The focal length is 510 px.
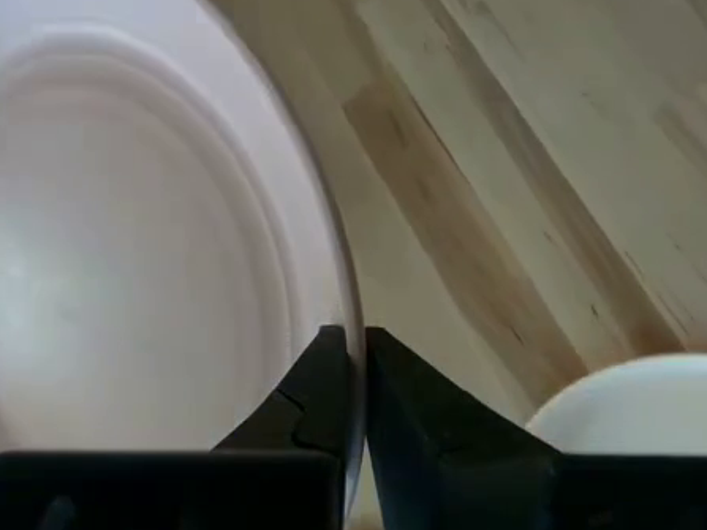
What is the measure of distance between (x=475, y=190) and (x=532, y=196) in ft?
0.104

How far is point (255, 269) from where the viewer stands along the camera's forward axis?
0.126m

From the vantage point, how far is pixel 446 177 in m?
0.315

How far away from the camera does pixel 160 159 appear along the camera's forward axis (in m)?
0.133

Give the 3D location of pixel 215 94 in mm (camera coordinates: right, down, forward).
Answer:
(-32, -39, 115)

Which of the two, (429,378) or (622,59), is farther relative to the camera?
(622,59)

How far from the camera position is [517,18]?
0.296m

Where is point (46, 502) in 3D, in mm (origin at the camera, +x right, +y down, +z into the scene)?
(-21, 17, 34)

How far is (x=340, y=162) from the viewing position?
1.139 feet

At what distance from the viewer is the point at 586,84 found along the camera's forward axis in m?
0.281

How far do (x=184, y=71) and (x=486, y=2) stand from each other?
9.62 inches

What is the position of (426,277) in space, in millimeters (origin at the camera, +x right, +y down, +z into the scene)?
(44, 8, 321)

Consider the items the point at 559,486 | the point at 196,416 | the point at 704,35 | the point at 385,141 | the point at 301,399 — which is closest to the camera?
the point at 559,486

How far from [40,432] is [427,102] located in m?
0.268

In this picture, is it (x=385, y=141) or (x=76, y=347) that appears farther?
(x=385, y=141)

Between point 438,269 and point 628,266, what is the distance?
100 millimetres

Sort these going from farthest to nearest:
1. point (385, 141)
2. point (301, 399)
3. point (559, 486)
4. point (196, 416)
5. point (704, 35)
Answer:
point (385, 141)
point (704, 35)
point (196, 416)
point (301, 399)
point (559, 486)

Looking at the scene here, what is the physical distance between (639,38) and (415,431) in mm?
281

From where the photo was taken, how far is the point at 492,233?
0.995ft

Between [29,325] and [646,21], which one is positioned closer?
[29,325]

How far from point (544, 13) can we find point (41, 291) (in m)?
0.286

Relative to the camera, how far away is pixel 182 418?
0.144 m

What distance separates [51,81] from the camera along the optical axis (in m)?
0.137
